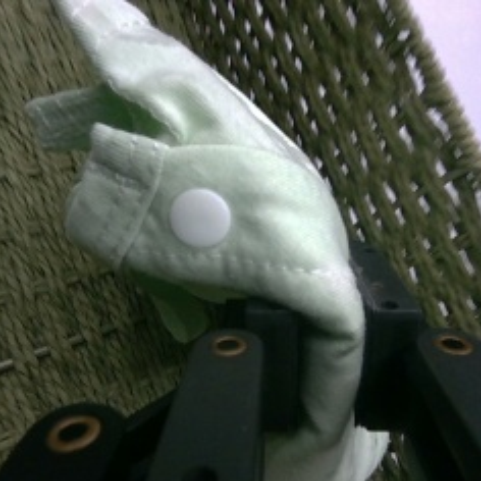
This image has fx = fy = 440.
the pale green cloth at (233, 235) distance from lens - 0.08 metres.
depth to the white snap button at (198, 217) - 0.08 metres.
